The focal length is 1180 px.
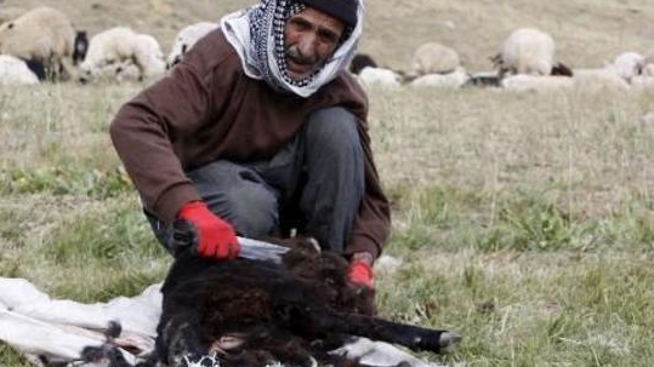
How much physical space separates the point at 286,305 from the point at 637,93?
29.1ft

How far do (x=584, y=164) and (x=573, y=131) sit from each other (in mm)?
1332

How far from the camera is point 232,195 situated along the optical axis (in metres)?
3.50

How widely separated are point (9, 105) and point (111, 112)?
0.75m

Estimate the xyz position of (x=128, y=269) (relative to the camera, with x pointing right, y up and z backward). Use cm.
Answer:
(-71, -31, -419)

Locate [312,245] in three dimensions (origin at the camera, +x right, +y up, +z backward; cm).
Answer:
(-4, -18, -344)

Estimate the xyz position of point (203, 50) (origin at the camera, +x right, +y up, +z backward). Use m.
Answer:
(-0.37, 0.39, -3.49)

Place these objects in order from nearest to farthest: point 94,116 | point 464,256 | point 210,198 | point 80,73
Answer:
point 210,198, point 464,256, point 94,116, point 80,73

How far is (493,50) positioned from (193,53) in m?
20.4

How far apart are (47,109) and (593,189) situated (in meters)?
3.65

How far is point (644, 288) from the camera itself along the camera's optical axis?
12.9ft

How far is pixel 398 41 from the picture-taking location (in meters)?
22.9

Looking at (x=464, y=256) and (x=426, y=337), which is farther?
(x=464, y=256)

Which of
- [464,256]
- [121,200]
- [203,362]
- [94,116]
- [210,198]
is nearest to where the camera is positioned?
[203,362]

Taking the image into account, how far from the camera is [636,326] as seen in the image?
3517 millimetres

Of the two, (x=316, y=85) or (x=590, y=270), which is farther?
(x=590, y=270)

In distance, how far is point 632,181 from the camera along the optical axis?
6.20m

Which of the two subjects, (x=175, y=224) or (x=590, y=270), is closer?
(x=175, y=224)

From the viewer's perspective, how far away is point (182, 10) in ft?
77.6

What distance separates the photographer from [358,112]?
3.71 m

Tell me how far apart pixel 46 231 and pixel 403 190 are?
175 centimetres

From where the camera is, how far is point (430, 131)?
816 centimetres

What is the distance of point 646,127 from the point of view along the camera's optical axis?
26.5 ft
